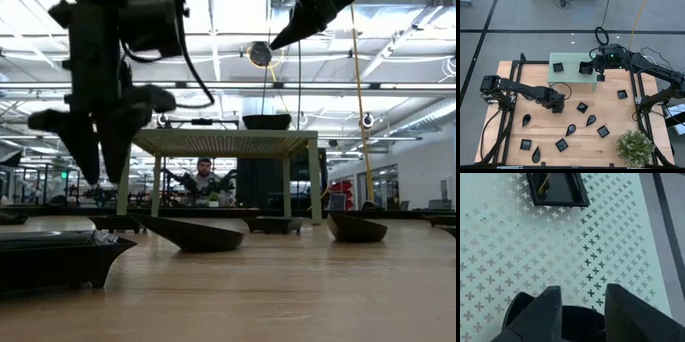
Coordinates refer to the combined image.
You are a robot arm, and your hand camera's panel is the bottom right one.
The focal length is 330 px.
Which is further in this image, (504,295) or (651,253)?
(651,253)

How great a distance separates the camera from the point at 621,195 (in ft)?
1.302

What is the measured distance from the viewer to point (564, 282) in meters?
0.306

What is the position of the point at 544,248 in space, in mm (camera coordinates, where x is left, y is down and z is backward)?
(27, -8, -312)

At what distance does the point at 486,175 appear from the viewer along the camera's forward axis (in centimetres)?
31.6

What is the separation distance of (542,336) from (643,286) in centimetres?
29.0

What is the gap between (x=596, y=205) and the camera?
0.371 m

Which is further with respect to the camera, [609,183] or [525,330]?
[609,183]

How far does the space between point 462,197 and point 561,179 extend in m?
0.105

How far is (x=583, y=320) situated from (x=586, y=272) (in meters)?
0.070

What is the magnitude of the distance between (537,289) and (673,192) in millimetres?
2110

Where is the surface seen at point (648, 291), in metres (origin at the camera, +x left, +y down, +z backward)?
(-0.077, 0.035, -0.349)

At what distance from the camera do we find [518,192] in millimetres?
328

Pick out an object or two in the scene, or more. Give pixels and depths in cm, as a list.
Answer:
- plate there (554,180): 34.1 cm

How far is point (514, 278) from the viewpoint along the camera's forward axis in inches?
11.16

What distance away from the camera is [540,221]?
1.062 feet

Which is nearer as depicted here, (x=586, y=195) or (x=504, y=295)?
(x=504, y=295)

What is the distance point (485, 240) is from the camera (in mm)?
285
